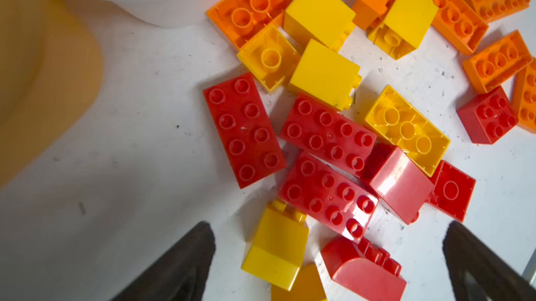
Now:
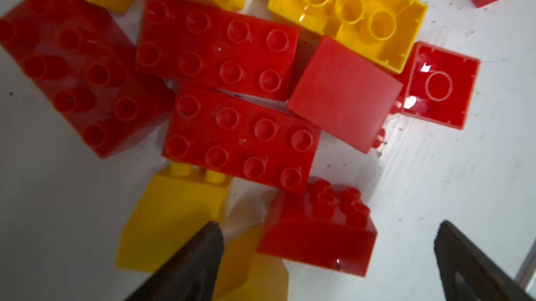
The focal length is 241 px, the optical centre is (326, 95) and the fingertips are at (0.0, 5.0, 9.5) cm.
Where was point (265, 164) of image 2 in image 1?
[343, 217]
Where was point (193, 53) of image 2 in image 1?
[319, 136]
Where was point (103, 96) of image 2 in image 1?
[260, 149]
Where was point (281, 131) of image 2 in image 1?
[355, 197]
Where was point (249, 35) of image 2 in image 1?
[352, 133]
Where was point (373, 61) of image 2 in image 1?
[418, 166]
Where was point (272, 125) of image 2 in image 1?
[353, 192]
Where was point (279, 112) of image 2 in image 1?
[356, 184]
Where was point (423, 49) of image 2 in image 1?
[445, 165]
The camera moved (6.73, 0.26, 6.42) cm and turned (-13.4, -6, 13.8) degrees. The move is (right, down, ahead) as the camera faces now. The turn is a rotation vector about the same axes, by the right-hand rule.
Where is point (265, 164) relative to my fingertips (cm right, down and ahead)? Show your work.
In image 1: (343, 217)
Lens distortion: small
Corrected for the turn = (343, 217) rotated by (13.4, 6, -13.8) degrees = (387, 145)
Disparity in x = 387 − 265 = 122 px
Pixels from centre = 387 − 326 = 61 px
Depth = (focal length × move right − pixels from centre × move ahead) / disparity = (241 × 6.73 − 61 × 6.42) / 122 = (1621.93 − 391.62) / 122 = 1230.31 / 122 = 10.1 cm
Right of the camera ≈ -2.6 cm
Down from the camera ≈ 2.7 cm
Offset = (right, down, depth) − fingertips = (-2.6, 2.7, 10.1) − (0.0, 5.0, 9.5) = (-2.6, -2.3, 0.6) cm
Would the fingertips close on that exact spot? no
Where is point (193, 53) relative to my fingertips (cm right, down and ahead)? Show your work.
In image 1: (319, 136)
Lens distortion: small
Corrected for the turn = (319, 136) rotated by (13.4, 6, -13.8) degrees = (347, 77)
Disparity in x = 347 − 193 = 154 px
Pixels from centre = 347 − 326 = 21 px
Depth = (focal length × move right − pixels from centre × move ahead) / disparity = (241 × 6.73 − 21 × 6.42) / 154 = (1621.93 − 134.82) / 154 = 1487.11 / 154 = 9.7 cm
Right of the camera = (x − centre x) × depth / focal length = (193 − 326) × 9.7 / 241 = -5.4 cm
Down from the camera = (y − centre y) × depth / focal length = (53 − 95) × 9.7 / 241 = -1.7 cm
Offset = (right, down, depth) − fingertips = (-5.4, -1.7, 9.7) − (0.0, 5.0, 9.5) = (-5.4, -6.7, 0.2) cm
Would the fingertips close on that exact spot? no
